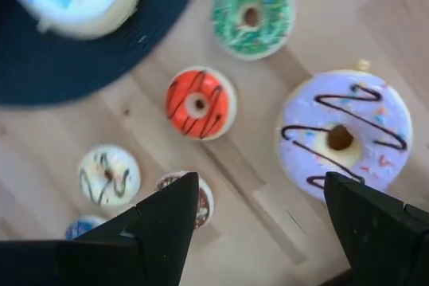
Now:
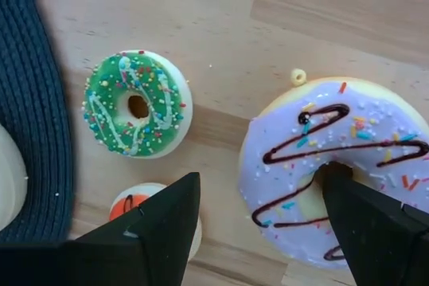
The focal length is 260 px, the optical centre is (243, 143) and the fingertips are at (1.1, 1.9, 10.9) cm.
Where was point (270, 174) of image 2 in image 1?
[313, 109]
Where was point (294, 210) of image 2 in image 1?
[311, 139]
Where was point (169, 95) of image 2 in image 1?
[282, 23]
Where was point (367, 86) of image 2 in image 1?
[398, 94]
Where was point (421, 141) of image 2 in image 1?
[405, 142]
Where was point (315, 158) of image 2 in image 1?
[344, 115]
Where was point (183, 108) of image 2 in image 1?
[282, 38]
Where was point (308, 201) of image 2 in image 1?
[322, 140]
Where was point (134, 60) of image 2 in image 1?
out of view
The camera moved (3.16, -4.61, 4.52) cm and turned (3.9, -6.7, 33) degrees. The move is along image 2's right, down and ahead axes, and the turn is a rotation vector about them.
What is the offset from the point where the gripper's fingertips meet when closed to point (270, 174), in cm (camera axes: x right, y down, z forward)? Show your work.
Match in image 1: (313, 109)
Lens distortion: small
Without the rotation = (313, 109) rotated by (-3.9, 6.7, -33) degrees = (318, 83)
Shift in y = 83 - 174 = -91 px
Pixels from centre = 83 - 143 = -60 px
Depth = (focal length · move down - pixels from centre · move ahead) / shift = (260 · (-4.61) - (-60) · 4.52) / (-91) = (-1198.6 - (-271.2)) / (-91) = -927.4 / (-91) = 10.2 cm
Right of the camera = (x - centre x) · depth / focal length = (270 - 243) · 10.2 / 260 = 1.1 cm
Down from the camera = (y - centre y) · depth / focal length = (174 - 143) · 10.2 / 260 = 1.2 cm
Offset = (right, down, depth) - fingertips = (1.1, 1.2, 10.2) - (1.1, 1.9, 10.9) = (0.0, -0.7, -0.7) cm
Would closing now pinch that exact spot? yes
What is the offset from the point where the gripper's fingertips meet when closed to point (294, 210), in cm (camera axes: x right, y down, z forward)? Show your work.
Match in image 1: (311, 139)
Lens distortion: small
Without the rotation = (311, 139) rotated by (-3.9, 6.7, -33) degrees = (334, 110)
Shift in y = 110 - 210 = -100 px
Pixels from centre = 110 - 143 = -33 px
Depth = (focal length · move down - pixels from centre · move ahead) / shift = (260 · (-4.61) - (-33) · 4.52) / (-100) = (-1198.6 - (-149.16)) / (-100) = -1049.44 / (-100) = 10.5 cm
Right of the camera = (x - centre x) · depth / focal length = (294 - 243) · 10.5 / 260 = 2.1 cm
Down from the camera = (y - centre y) · depth / focal length = (210 - 143) · 10.5 / 260 = 2.7 cm
Offset = (right, down, depth) - fingertips = (2.1, 2.7, 10.5) - (1.1, 1.9, 10.9) = (1.0, 0.8, -0.4) cm
Would closing now pinch that exact spot? yes
